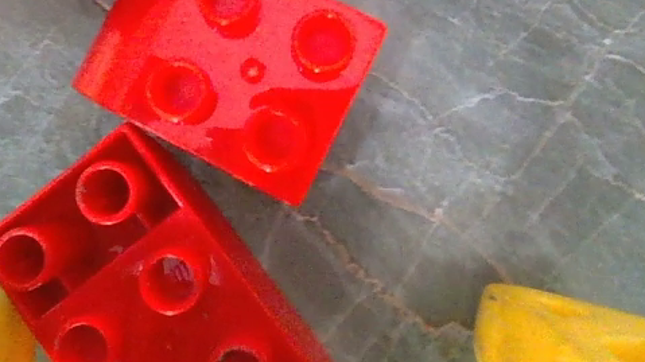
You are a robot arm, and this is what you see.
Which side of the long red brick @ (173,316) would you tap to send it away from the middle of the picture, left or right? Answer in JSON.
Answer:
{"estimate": "right"}
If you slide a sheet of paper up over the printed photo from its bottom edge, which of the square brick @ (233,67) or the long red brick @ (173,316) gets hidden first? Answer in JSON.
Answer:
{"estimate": "the long red brick"}
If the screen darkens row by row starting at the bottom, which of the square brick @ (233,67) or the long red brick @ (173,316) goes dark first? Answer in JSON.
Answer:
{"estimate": "the long red brick"}
